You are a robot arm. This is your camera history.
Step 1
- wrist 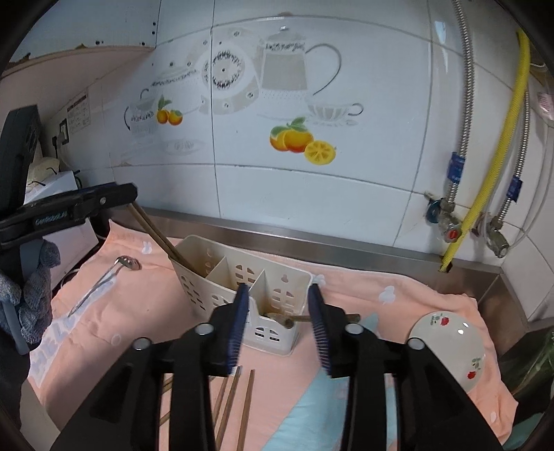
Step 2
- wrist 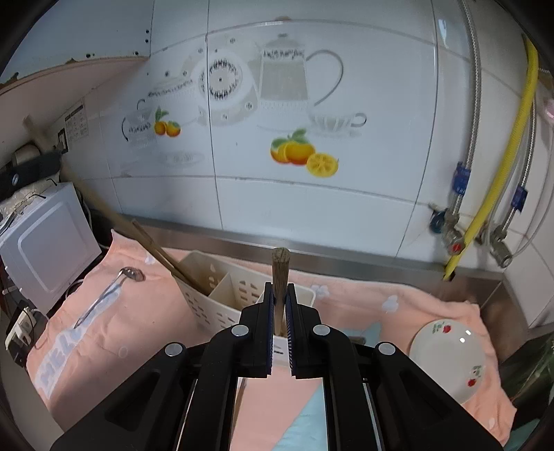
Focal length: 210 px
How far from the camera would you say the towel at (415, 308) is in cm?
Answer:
33.5
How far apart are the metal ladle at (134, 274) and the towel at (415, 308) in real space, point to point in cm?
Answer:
61.6
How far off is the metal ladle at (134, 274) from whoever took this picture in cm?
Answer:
42.0
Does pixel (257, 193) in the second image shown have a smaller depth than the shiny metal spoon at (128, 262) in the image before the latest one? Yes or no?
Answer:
Yes
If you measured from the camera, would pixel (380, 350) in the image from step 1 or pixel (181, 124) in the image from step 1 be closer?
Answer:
pixel (380, 350) in the image from step 1
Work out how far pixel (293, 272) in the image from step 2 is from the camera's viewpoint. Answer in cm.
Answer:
38.0
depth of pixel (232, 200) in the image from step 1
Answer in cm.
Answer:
38.1
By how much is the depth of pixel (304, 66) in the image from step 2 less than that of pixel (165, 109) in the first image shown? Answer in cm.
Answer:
8.9
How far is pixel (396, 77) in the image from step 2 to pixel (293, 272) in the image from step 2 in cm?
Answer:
35.5
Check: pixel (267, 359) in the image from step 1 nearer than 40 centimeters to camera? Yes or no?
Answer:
Yes
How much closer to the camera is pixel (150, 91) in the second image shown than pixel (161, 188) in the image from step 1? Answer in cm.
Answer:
13.9
